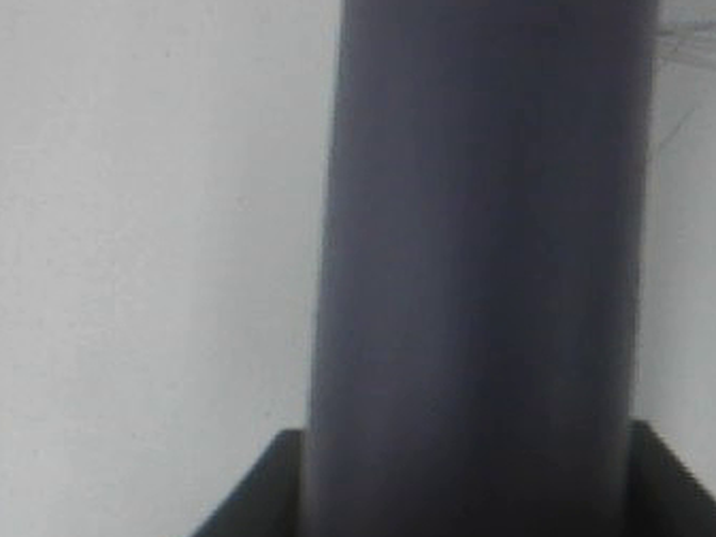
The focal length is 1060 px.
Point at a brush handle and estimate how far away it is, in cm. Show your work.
Location: (489, 180)
Endpoints: (325, 249), (635, 273)
Span in the image = √((635 - 325)² + (273 - 249)²) = 311 px
True span ≈ 2.9 cm
Distance = focal length × true span / span in the image = 1060 × 2.9 / 311 = 9.9 cm
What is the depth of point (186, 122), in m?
0.212
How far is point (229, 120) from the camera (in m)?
0.212
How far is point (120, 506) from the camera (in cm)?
21.5
